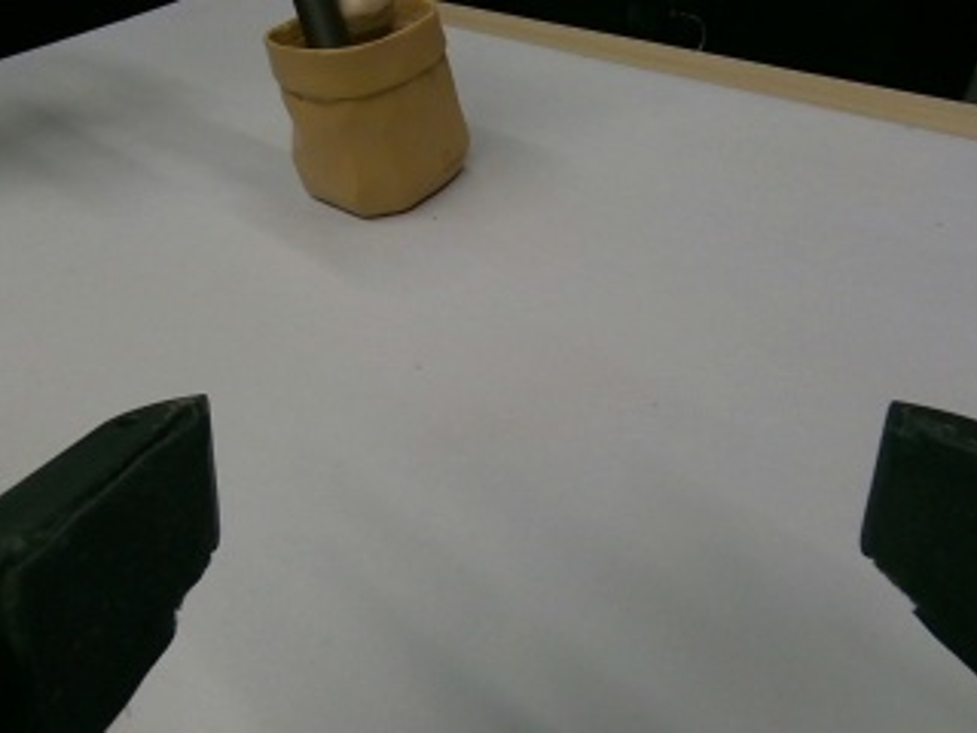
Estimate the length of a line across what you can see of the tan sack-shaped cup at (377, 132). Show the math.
Actual size ≈ 7.3 cm
Opposite edges: (357, 47), (397, 213)
Size in pixels = √((397 − 357)² + (213 − 47)²) = 171 px
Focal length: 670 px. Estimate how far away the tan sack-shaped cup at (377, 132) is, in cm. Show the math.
Distance from the camera = focal length × actual size ÷ size in pixels = 670 × 7.3 ÷ 171 = 28.6 cm
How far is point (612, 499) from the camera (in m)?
0.19
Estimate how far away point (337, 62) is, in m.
0.26
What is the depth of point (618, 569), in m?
0.18
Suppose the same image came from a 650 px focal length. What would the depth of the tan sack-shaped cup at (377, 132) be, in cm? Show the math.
Distance from the camera = focal length × actual size ÷ size in pixels = 650 × 7.3 ÷ 171 = 27.7 cm
